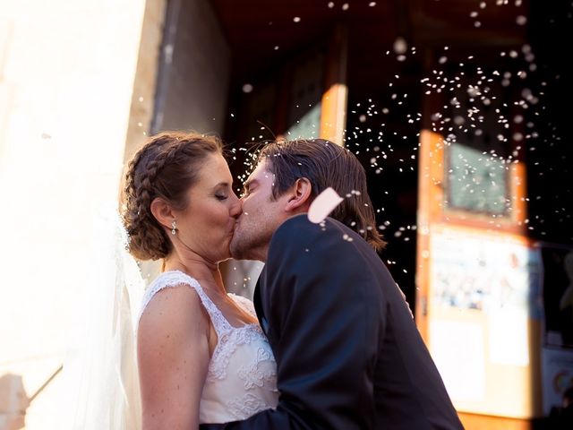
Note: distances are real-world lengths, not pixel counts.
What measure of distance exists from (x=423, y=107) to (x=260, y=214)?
2.82m

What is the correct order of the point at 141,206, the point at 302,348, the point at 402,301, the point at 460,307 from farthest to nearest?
the point at 460,307 → the point at 141,206 → the point at 402,301 → the point at 302,348

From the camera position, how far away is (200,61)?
13.6 ft

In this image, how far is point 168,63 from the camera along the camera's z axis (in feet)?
11.2

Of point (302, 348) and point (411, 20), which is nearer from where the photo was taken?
point (302, 348)

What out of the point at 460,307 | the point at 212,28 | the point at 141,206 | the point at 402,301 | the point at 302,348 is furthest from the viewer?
the point at 212,28

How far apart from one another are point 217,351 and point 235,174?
284 centimetres

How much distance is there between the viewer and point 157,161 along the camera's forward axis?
184 centimetres

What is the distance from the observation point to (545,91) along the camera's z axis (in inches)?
169

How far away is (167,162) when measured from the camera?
1837mm

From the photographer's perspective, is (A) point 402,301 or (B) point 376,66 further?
(B) point 376,66

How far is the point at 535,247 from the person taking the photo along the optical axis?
12.6 ft

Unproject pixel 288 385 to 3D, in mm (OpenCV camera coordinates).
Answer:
(4, 293, 1040)

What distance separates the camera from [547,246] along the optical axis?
386 cm

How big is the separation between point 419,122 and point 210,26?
5.46 ft

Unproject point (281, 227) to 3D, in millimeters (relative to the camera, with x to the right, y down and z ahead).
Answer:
(-10, 25, 1188)

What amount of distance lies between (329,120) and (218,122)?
1.30m

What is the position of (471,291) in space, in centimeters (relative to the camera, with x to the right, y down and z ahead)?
(115, 48, 378)

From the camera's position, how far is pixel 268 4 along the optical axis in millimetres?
4258

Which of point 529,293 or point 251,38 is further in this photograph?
point 251,38

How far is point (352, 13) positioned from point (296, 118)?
2.73ft

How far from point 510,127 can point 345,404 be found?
140 inches

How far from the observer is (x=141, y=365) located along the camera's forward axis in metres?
1.40
